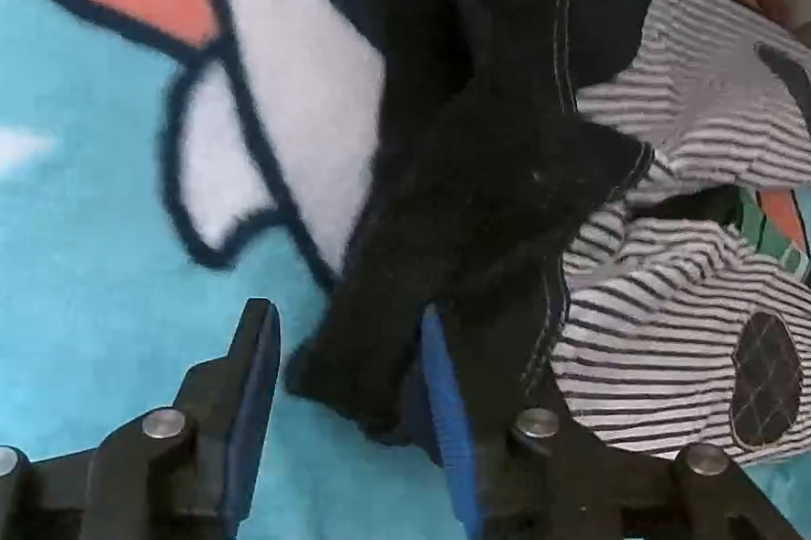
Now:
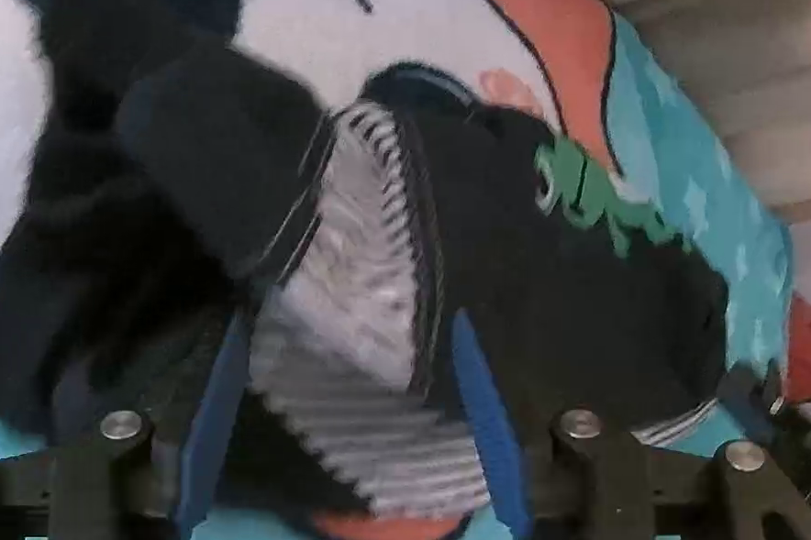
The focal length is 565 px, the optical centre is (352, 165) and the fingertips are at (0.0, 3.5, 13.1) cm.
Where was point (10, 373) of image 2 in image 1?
[370, 358]
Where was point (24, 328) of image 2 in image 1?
[386, 317]
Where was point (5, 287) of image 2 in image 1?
[360, 276]
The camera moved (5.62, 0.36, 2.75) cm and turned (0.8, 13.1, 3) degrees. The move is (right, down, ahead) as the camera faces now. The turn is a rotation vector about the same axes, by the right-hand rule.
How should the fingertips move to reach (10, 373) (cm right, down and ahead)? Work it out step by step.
Same point in image 1: (370, 358)
Lens distortion: too large to triangulate
Depth ≈ 11.2 cm
Right of the camera ≈ -8.3 cm
Down from the camera ≈ 5.0 cm
Offset = (right, down, depth) - fingertips = (-8.3, 5.0, 11.2) - (0.0, 3.5, 13.1) = (-8.3, 1.5, -1.9) cm
Between the fingers? no
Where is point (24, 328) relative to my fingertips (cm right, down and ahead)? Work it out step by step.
Same point in image 1: (386, 317)
Lens distortion: too large to triangulate
Depth ≈ 11.7 cm
Right of the camera ≈ -8.0 cm
Down from the camera ≈ 4.0 cm
Offset = (right, down, depth) - fingertips = (-8.0, 4.0, 11.7) - (0.0, 3.5, 13.1) = (-8.0, 0.5, -1.4) cm
Between the fingers? no
